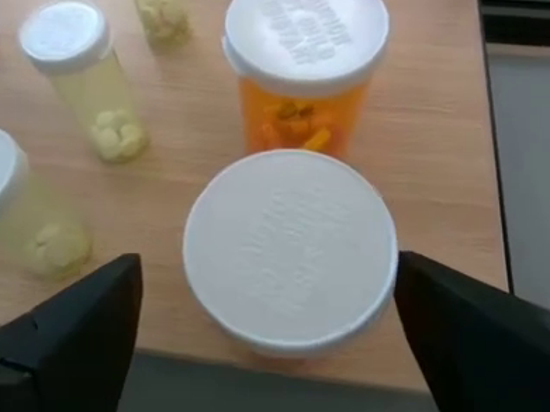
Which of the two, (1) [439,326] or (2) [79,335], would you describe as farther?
(1) [439,326]

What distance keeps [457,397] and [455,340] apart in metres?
0.010

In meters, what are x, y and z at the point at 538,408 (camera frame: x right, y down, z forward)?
(0.037, 0.028, 0.068)

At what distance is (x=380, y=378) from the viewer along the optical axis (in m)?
0.150

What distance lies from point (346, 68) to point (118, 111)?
8.2 cm

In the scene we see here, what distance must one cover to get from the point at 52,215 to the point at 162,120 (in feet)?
0.246

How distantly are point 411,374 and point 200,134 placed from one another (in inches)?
4.70

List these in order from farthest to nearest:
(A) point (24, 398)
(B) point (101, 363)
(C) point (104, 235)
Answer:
(C) point (104, 235) → (B) point (101, 363) → (A) point (24, 398)

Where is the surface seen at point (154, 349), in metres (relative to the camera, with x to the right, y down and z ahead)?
(-0.041, 0.049, 0.153)

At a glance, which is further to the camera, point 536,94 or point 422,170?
point 536,94

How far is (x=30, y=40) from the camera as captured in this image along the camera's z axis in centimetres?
12.4

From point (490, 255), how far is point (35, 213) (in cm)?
15.0

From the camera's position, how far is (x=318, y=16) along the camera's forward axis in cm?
12.2

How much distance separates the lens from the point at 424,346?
3.79 inches

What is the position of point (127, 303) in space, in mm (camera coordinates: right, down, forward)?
(-30, 20, 92)

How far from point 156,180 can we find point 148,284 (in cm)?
4.3

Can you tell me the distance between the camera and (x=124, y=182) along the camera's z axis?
0.181 m

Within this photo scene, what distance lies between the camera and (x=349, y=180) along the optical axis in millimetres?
99

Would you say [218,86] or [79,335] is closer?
[79,335]

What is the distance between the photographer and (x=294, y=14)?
12.2cm

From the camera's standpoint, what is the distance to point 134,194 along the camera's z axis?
0.178 meters

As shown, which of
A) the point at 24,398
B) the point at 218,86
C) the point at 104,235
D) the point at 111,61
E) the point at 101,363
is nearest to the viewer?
the point at 24,398

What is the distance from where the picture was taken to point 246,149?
7.35 inches
